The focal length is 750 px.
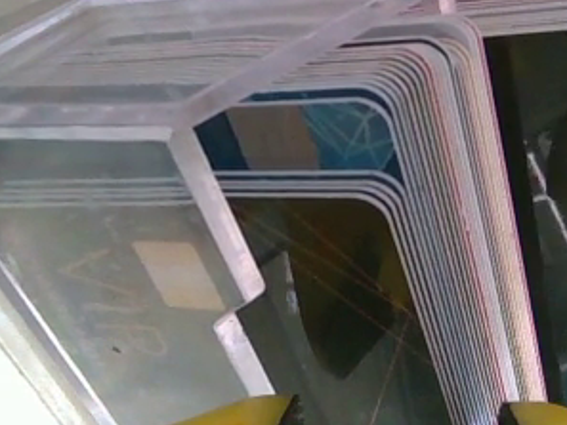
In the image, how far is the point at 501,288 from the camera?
0.295 ft

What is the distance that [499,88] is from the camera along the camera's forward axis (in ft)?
0.280

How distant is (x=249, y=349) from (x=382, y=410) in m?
0.019

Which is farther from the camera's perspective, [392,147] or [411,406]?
[411,406]

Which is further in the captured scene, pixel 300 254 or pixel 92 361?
pixel 92 361

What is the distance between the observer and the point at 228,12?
88 mm

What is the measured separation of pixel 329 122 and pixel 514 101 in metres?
0.028

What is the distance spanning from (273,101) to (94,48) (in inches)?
1.19

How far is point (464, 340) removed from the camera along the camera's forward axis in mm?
87

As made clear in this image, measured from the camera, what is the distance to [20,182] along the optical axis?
3.48 inches

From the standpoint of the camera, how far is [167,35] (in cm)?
8.8

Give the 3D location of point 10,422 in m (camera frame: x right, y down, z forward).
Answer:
(-0.040, 0.031, 0.120)

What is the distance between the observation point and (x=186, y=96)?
0.073 m

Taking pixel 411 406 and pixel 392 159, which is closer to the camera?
pixel 392 159

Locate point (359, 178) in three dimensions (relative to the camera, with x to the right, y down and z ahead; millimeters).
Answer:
(7, -3, 73)

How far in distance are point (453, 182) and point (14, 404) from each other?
0.253 ft

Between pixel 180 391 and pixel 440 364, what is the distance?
0.035 meters

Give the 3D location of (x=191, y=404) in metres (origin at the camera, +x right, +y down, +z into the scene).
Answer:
(-0.011, 0.025, 0.102)

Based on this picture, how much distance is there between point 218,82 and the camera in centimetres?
7.3

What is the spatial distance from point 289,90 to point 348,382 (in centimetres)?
3.8

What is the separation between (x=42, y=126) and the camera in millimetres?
80
